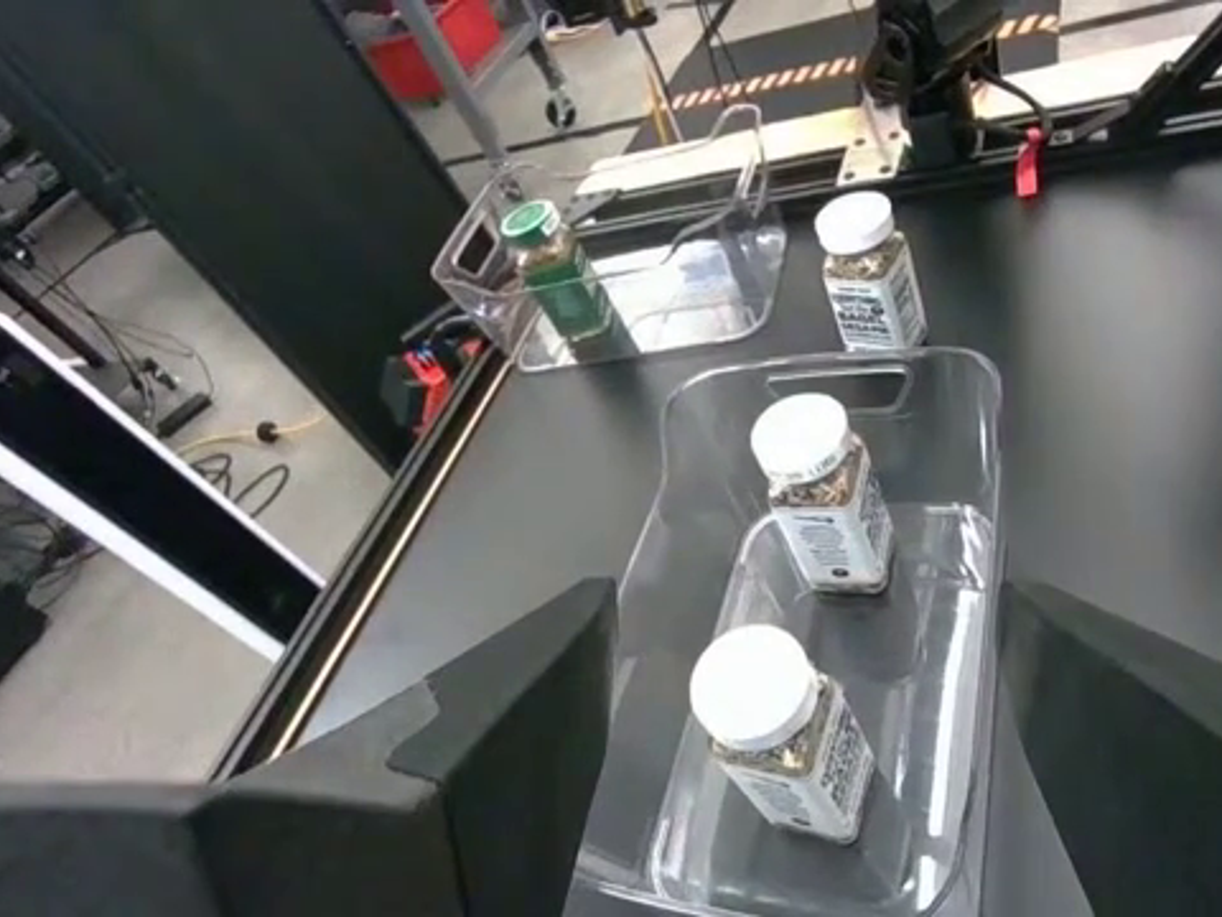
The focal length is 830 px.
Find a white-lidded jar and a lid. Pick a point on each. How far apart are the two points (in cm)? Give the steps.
White-lidded jar: at (793, 752), depth ≈ 29.7 cm
Lid: at (754, 686), depth ≈ 29.6 cm
Gap in the image plane ≈ 2.8 cm
Depth gap = 29.7 − 29.6 = 0.1 cm
Straight-line distance = √(gap in the image plane² + depth gap²) = √(2.8² + 0.1²) = 2.8 cm
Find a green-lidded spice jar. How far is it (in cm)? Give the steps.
Pixel: (551, 255)
Opposite edges: (517, 206), (596, 337)
Size in pixels = √((596 − 517)² + (337 − 206)²) = 153 px
True size ≈ 11.4 cm
Depth = focal length × true size ÷ size in pixels = 830 × 11.4 ÷ 153 = 61.8 cm
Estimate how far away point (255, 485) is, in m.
2.36
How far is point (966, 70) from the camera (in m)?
0.61
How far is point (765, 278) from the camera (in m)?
0.63
